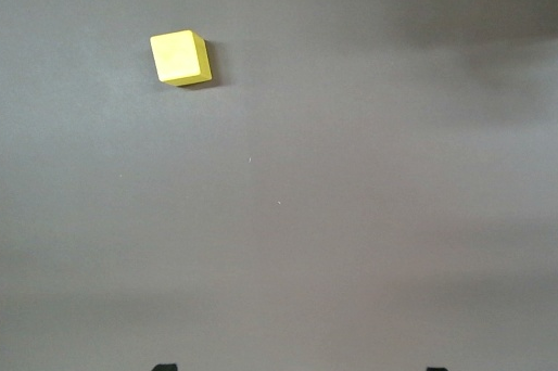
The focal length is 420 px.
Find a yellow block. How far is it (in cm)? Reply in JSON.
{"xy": [180, 54], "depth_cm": 47.2}
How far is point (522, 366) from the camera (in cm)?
60.6
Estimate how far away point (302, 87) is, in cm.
52.6
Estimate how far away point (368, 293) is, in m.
0.583
